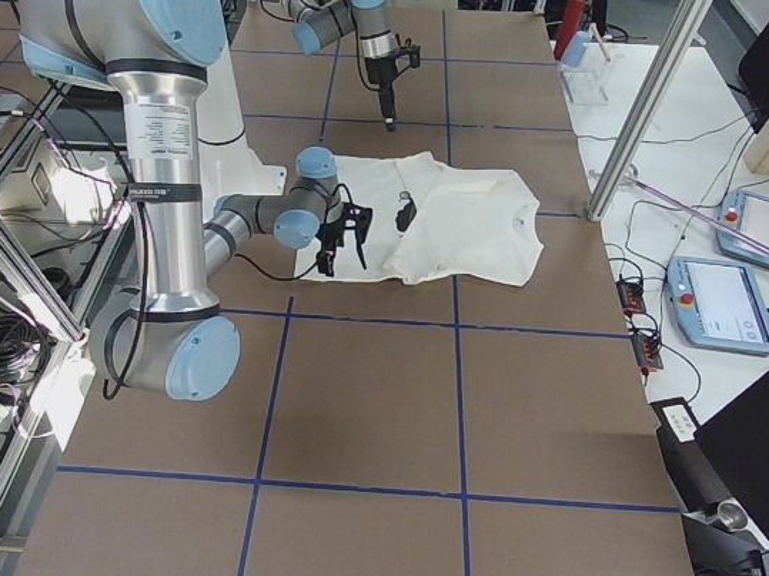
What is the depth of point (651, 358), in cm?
127.2
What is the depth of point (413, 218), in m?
1.424
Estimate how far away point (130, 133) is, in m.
0.632
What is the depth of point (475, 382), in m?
1.147
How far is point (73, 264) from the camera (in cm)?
229.6
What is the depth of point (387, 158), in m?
1.582
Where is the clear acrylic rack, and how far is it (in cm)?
(588, 83), 197.6 cm
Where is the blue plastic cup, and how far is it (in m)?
(572, 56), 1.975 m
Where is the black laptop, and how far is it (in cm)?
(759, 452), 88.0 cm
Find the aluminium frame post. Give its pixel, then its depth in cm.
(685, 23), 101.6 cm
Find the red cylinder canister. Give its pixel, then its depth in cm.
(571, 20), 200.9 cm
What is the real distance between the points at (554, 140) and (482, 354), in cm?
85.2
